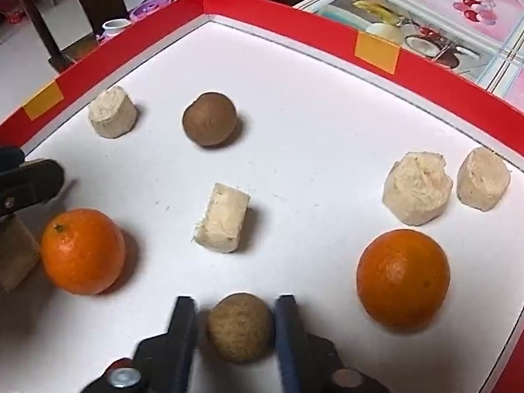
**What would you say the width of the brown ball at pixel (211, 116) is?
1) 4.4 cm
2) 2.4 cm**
2

